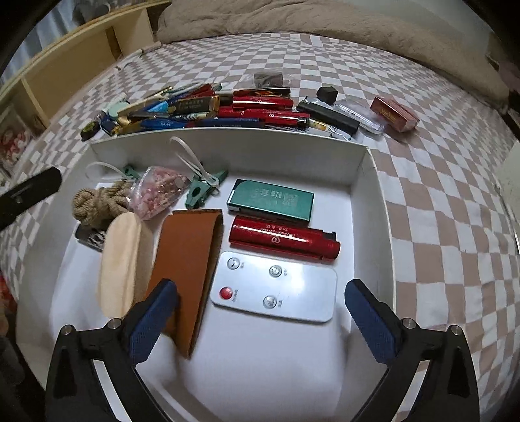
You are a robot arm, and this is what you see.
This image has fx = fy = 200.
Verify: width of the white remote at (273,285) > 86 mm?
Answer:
no
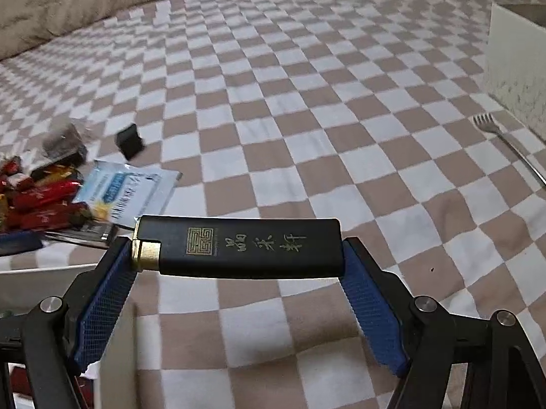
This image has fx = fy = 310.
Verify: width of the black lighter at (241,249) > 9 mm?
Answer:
yes
